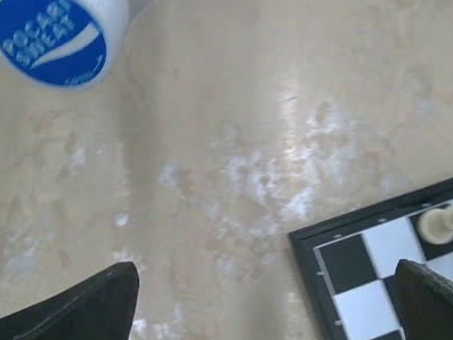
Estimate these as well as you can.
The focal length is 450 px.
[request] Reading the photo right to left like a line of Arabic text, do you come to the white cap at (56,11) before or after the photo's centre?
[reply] After.
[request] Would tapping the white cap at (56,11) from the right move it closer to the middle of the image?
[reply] No.
